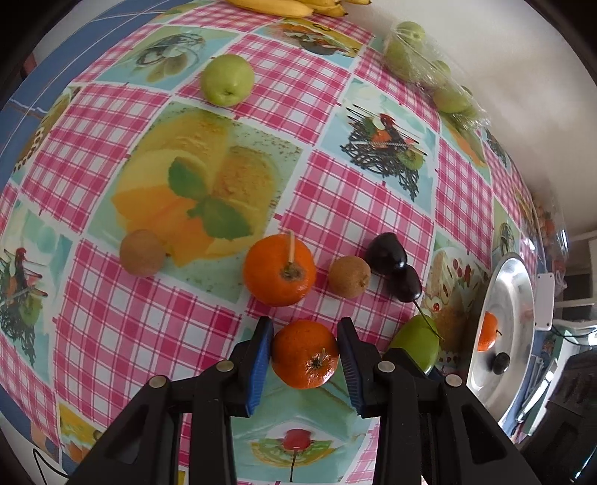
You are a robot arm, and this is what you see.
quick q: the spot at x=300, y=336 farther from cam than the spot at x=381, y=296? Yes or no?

No

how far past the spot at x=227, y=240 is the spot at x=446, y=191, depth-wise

2.7 inches

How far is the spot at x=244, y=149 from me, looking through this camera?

5.4 inches

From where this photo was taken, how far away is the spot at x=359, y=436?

5.4 inches

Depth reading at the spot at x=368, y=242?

6.2 inches

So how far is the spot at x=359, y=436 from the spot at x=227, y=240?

6.8 inches

